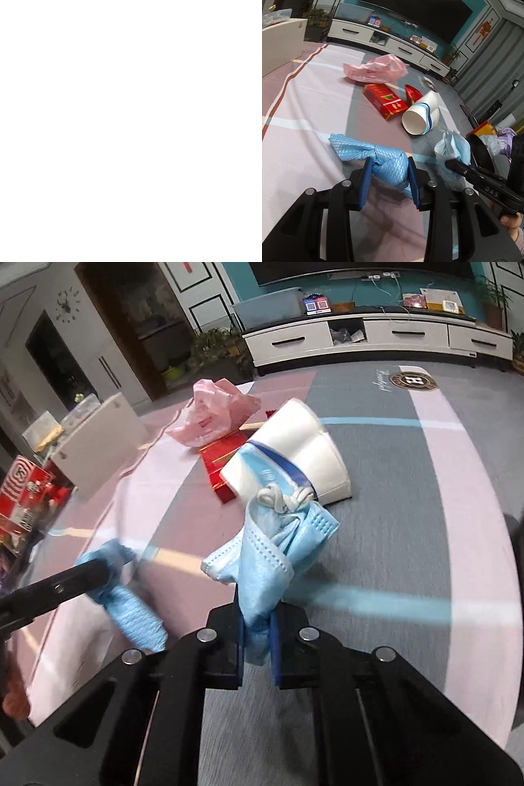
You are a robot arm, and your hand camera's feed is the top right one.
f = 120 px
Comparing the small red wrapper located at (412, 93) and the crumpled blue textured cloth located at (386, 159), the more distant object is the small red wrapper.
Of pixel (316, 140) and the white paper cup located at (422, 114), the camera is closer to pixel (316, 140).
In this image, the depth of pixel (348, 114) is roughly 21.0cm.
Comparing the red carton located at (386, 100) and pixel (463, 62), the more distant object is pixel (463, 62).
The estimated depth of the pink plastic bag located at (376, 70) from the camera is 23.6cm.
